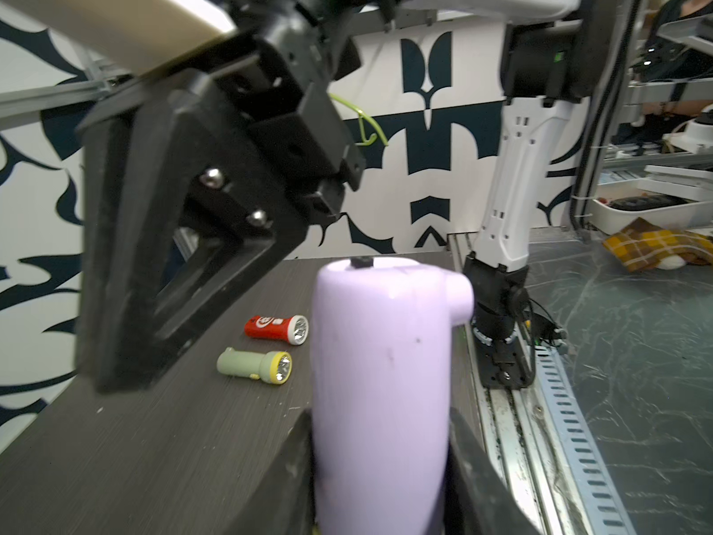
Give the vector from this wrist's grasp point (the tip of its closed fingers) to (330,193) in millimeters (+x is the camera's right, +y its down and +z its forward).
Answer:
(-17, -77, 31)

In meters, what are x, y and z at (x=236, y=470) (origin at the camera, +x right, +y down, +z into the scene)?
(-0.155, 0.248, 0.412)

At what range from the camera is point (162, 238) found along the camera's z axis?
0.311ft

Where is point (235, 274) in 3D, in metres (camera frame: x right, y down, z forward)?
(-0.046, 0.002, 0.117)

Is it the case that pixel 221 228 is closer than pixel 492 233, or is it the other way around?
pixel 221 228

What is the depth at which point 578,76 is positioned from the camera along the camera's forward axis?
0.28 metres

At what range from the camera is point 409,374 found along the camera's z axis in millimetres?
64

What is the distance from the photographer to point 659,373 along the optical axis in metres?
0.40

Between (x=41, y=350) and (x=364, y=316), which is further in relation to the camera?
(x=41, y=350)

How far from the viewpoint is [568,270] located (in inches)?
23.27

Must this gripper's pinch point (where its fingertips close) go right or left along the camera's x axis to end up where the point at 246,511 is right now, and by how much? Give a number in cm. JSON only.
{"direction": "left", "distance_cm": 2.8}

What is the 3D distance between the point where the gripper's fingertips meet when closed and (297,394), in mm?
424

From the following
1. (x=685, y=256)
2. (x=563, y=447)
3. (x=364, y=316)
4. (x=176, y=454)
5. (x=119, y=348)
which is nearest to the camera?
(x=364, y=316)

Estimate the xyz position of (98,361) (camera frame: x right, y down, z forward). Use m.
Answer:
(-0.072, 0.024, 0.090)

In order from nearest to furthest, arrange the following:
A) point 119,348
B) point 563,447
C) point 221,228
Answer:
1. point 119,348
2. point 221,228
3. point 563,447

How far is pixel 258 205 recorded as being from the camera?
0.385 ft

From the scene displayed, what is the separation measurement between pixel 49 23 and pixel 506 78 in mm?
373

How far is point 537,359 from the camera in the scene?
452 mm

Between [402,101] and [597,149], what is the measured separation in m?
0.43

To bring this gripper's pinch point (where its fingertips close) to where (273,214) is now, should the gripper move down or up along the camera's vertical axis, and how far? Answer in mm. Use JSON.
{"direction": "up", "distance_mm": 67}

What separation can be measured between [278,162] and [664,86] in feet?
2.46

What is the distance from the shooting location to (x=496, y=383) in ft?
1.40

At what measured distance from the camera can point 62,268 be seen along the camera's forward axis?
0.62 m

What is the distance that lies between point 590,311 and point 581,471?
0.27 m

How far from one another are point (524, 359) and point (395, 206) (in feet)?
1.46

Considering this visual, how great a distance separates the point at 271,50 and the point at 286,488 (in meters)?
0.12

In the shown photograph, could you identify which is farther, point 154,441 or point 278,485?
point 154,441
